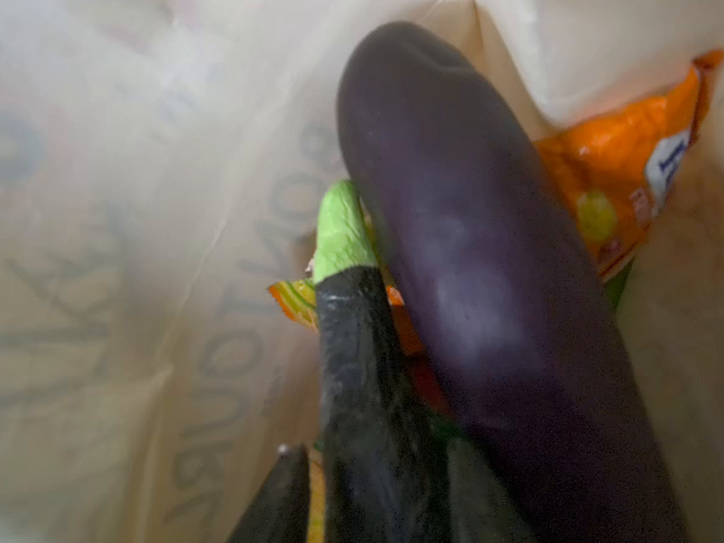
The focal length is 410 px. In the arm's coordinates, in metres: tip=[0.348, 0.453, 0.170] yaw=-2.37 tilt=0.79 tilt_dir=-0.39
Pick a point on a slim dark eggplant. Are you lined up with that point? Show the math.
Slim dark eggplant: pixel (366, 375)
Where the gripper would land if lowered straight down: (375, 464)
Offset right in the image ≈ 0.003 m
Offset up in the image ≈ 0.019 m
Image right, in the arm's axes = (cos(yaw), sin(yaw)) = (cos(-2.37), sin(-2.37)) = (-0.717, -0.697)
Image up, in the arm's axes = (-sin(yaw), cos(yaw)) = (0.697, -0.717)
Move = offset right · image right + offset up · image up = 0.003 · (-0.717, -0.697) + 0.019 · (0.697, -0.717) = (0.011, -0.016) m
Target = tip + move = (0.348, 0.453) + (0.011, -0.016) = (0.359, 0.437) m
Length of the move = √(0.011² + (-0.016)²) = 0.019 m
Lined up (within 0.02 m)? 0.019 < 0.02, so yes
